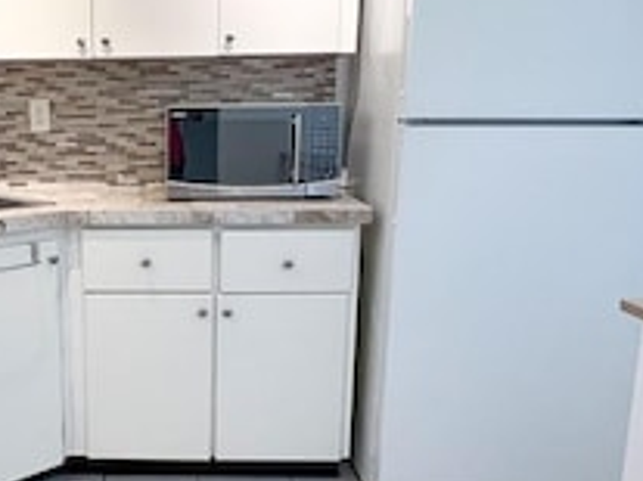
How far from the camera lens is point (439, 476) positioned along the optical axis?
232 centimetres

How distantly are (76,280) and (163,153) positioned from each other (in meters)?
0.73

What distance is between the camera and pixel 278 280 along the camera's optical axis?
227cm

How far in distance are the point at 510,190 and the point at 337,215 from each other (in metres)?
0.45

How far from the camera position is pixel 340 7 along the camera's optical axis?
8.11 ft

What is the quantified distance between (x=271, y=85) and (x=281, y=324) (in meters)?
0.92

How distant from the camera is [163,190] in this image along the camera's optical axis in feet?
8.39

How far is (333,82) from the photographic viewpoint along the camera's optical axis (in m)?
2.78

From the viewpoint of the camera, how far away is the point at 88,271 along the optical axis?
7.00 feet

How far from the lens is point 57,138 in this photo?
2588mm

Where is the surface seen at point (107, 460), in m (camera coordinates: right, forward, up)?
(-0.70, 2.30, -0.70)

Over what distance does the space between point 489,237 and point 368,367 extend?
0.54 m

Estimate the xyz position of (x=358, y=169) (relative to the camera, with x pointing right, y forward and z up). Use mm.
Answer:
(80, 2558, 228)

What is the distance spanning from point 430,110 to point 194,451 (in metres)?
1.21

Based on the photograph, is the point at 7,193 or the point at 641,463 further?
the point at 7,193

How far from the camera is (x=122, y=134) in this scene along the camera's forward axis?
8.68ft

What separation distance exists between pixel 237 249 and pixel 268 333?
0.91ft

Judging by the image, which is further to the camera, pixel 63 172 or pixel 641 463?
pixel 63 172

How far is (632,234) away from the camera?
2262 millimetres

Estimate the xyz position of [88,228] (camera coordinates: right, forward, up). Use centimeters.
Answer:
(-69, 210, 4)
